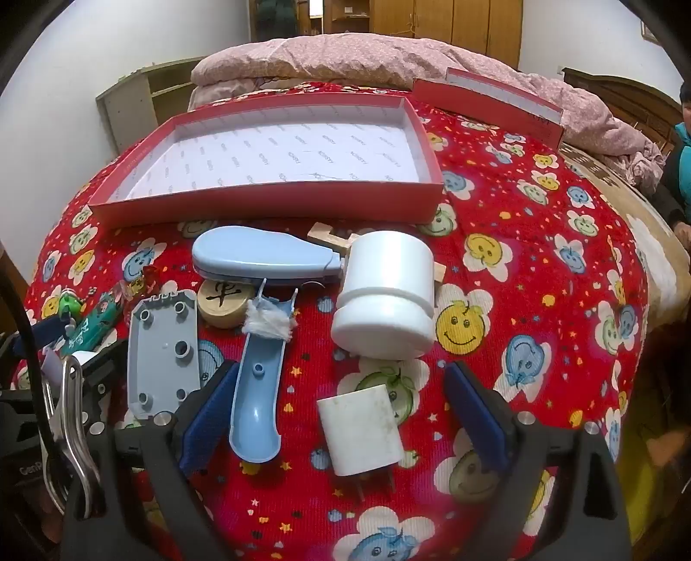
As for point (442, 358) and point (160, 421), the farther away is point (442, 358).
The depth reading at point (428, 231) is 16 cm.
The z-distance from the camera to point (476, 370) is 11 cm.
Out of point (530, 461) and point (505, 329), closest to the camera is point (530, 461).
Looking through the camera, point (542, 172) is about 21 cm away.
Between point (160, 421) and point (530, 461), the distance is 11 cm.
